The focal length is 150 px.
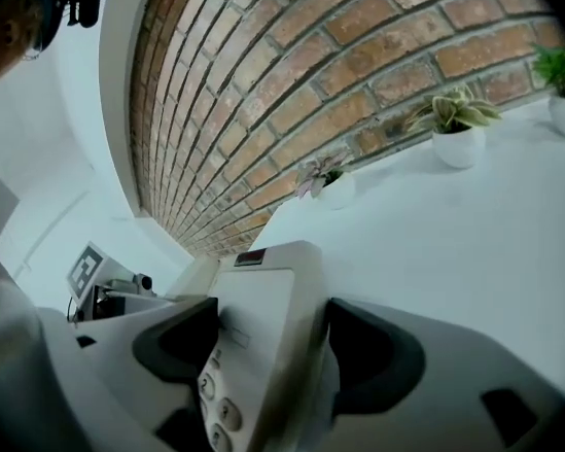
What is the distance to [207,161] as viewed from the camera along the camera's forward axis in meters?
0.431

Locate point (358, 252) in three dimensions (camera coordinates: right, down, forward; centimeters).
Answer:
(7.6, 2.7, 14.7)

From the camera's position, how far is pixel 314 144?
0.276 meters

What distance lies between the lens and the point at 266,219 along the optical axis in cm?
50.8

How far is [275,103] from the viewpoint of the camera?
0.247 meters

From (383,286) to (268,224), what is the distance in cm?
28.6

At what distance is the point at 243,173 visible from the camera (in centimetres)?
40.7

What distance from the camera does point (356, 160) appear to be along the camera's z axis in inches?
10.29

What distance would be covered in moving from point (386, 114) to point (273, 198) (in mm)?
316

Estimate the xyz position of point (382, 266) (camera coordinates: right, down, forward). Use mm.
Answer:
(84, 34, 118)

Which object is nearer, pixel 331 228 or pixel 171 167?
pixel 331 228

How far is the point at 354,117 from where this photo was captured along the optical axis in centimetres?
21.4

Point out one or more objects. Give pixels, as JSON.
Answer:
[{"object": "keypad", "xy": [222, 405]}]

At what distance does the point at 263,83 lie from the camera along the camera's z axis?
0.740 ft

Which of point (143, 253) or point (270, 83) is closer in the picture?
point (270, 83)

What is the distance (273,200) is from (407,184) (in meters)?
0.325

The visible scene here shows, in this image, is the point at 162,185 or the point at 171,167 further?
the point at 162,185

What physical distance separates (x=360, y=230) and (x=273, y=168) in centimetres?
26.0
